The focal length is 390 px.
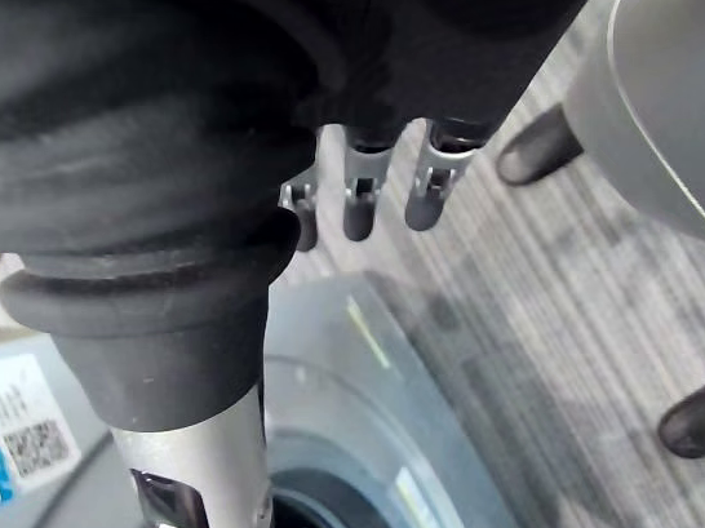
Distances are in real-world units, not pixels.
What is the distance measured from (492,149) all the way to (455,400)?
39.9 cm

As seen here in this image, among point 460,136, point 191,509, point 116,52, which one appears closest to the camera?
point 116,52

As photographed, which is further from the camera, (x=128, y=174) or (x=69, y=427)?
(x=69, y=427)

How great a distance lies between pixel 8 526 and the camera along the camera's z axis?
151 millimetres

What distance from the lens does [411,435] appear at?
0.438m

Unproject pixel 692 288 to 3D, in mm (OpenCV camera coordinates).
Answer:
(429, 31, 527)

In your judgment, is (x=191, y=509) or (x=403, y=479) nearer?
(x=191, y=509)

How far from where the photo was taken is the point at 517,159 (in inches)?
22.33

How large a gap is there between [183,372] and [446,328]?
0.619 metres

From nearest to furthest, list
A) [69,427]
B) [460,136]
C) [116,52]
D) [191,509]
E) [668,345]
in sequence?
[116,52] → [191,509] → [460,136] → [69,427] → [668,345]

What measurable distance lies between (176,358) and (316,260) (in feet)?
2.163

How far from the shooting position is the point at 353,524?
1.047 feet

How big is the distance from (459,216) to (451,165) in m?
0.492

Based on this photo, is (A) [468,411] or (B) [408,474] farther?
(A) [468,411]

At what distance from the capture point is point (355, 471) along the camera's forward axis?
34.5 cm

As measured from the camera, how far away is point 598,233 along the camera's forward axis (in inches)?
21.89

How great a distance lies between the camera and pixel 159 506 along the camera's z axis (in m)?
0.072

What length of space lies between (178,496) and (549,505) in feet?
2.373

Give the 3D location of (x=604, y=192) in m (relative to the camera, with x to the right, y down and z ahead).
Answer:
(0.333, -0.094, 0.547)

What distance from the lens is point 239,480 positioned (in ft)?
0.249

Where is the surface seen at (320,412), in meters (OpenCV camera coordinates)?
(-0.028, 0.133, 0.345)

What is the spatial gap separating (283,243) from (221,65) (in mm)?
29

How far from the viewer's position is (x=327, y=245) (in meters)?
0.706
